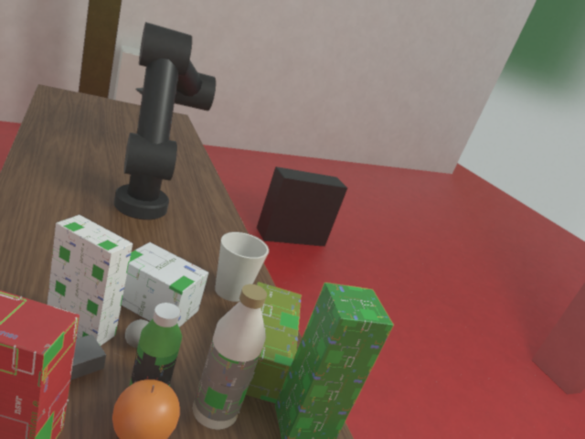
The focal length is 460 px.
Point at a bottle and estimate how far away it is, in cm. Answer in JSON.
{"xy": [231, 360], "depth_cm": 53.5}
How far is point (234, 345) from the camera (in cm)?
52.7
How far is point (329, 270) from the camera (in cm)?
243.7
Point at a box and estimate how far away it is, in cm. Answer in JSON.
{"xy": [89, 275], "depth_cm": 59.9}
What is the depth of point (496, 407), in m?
1.848
